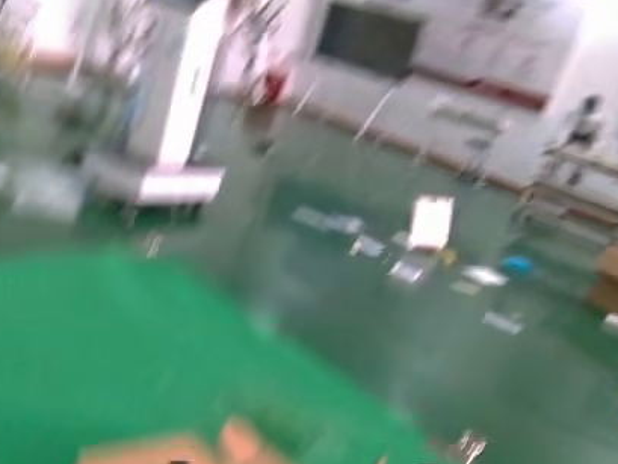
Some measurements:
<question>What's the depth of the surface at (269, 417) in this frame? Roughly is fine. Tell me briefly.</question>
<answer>It's roughly 2 ft from the lens.</answer>
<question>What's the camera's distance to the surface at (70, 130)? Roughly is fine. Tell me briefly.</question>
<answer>The surface at (70, 130) sits about 15 ft away.</answer>
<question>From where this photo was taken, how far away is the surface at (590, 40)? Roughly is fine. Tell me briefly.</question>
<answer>22 ft, roughly.</answer>
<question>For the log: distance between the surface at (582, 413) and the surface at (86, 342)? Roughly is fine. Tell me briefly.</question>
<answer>9 ft or so.</answer>
